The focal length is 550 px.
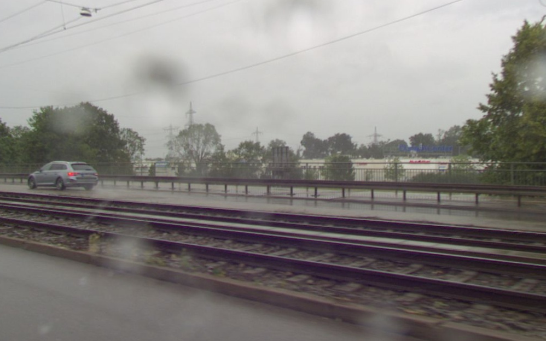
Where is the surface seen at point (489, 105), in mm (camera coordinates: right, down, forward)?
(10285, -3032, 26161)

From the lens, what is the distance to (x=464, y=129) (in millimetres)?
27309

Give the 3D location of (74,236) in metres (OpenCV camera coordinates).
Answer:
(-4.04, 1.31, 11.02)

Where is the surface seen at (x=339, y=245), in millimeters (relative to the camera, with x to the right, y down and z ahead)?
(1028, 1136, 8568)

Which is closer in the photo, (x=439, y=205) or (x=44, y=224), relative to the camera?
(x=44, y=224)

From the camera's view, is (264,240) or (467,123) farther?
(467,123)

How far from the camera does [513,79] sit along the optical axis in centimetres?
2375

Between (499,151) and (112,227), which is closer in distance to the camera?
(112,227)

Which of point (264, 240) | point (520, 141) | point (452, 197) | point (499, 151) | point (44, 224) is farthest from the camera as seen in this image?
point (499, 151)

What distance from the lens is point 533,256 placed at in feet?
25.2

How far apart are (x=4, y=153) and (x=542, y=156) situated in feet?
215

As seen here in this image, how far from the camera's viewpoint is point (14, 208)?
17.6m

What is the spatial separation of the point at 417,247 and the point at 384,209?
36.9ft

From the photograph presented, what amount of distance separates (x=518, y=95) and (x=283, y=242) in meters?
18.4

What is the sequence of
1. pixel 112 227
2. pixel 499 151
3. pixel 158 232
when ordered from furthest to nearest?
1. pixel 499 151
2. pixel 112 227
3. pixel 158 232

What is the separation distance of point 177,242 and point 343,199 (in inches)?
590

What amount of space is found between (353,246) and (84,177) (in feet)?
67.0

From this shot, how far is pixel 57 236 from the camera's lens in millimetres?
10004

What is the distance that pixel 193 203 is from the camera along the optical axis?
72.5ft

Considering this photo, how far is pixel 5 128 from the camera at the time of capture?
76.2 metres

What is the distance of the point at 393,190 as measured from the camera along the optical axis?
20.4 meters

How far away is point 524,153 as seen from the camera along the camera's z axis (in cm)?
2295

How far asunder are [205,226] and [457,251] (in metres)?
5.50
